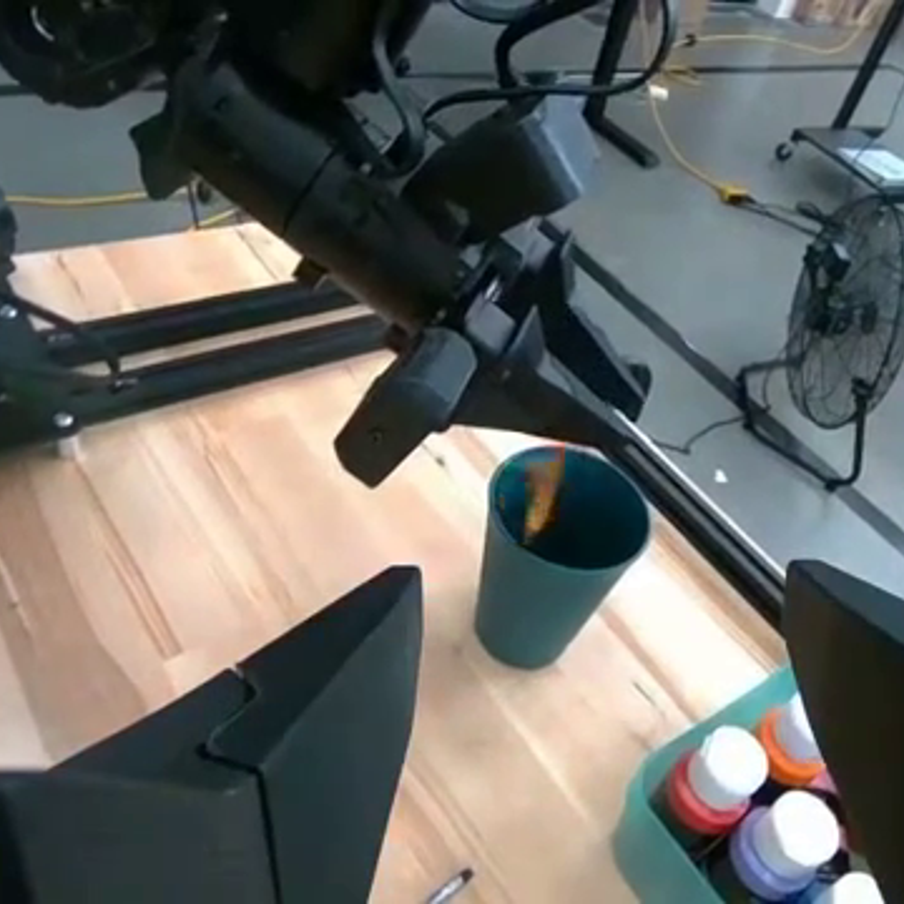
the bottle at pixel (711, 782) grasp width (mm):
32
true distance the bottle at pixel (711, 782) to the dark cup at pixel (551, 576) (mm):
110
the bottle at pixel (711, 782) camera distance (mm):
322
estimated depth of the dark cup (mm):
371
